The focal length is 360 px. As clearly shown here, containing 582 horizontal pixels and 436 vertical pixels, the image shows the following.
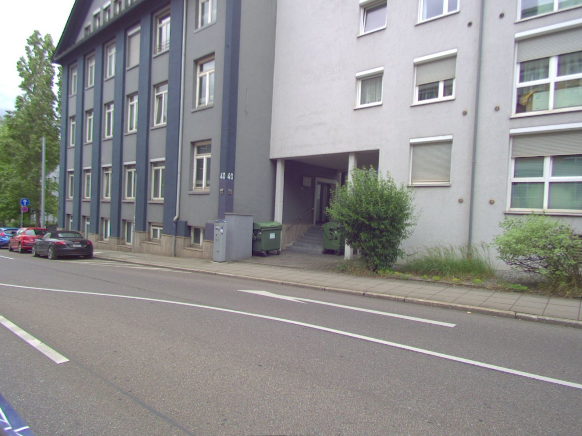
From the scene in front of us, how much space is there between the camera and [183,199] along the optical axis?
1701 centimetres

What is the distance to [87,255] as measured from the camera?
16975 millimetres

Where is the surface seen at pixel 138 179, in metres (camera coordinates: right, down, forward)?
(-8.33, -2.04, 19.48)

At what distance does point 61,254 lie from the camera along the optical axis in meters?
16.3

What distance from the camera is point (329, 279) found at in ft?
34.0

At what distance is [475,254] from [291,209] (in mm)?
9890

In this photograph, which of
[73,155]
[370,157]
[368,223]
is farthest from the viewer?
[73,155]

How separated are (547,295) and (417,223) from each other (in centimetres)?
489

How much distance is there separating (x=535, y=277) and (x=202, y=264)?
10877 millimetres

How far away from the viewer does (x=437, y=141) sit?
12.3 metres

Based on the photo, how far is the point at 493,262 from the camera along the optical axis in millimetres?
11033

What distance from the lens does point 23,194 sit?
35218mm

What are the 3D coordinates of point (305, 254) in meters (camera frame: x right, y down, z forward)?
(0.64, 1.62, 16.44)

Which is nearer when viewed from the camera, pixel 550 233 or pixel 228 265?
pixel 550 233

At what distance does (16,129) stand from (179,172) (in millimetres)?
28215

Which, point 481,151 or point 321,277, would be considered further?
point 481,151

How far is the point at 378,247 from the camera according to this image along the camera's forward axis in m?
10.7

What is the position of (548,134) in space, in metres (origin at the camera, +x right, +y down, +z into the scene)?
(7.22, -2.27, 10.41)

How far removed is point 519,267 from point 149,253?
15.9m

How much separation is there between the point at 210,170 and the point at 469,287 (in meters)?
10.9

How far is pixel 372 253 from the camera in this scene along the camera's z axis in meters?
10.8

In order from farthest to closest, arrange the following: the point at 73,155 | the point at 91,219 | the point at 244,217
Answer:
1. the point at 73,155
2. the point at 91,219
3. the point at 244,217

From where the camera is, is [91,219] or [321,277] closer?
[321,277]
